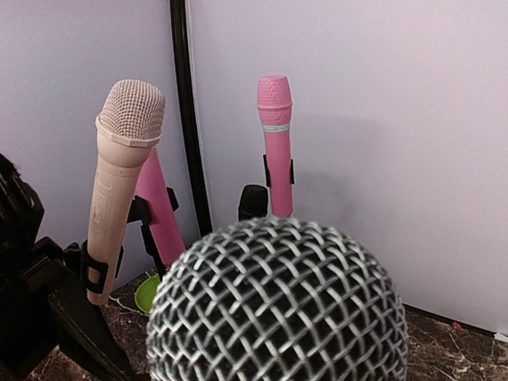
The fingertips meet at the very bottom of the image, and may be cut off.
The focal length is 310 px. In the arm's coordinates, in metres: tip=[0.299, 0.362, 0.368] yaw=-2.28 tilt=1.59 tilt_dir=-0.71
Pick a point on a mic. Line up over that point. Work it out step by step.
Mic: pixel (129, 120)
Spot straight below the gripper: below the image
Gap right in the image: about -0.093 m
Gap up in the image: about 0.121 m
Image right, in the arm's axes = (cos(yaw), sin(yaw)) = (cos(-2.28), sin(-2.28)) = (-0.651, -0.759)
Image up, in the arm's axes = (-sin(yaw), cos(yaw)) = (0.759, -0.651)
Move = gap right * image right + gap up * image up = -0.093 * (-0.651, -0.759) + 0.121 * (0.759, -0.651) = (0.152, -0.008) m
New position = tip + move = (0.299, 0.362) + (0.152, -0.008) = (0.451, 0.354) m
Length of the move = sqrt(0.152^2 + (-0.008)^2) = 0.152 m
Lined up before moving (within 0.02 m)? 0.152 >= 0.02, so no
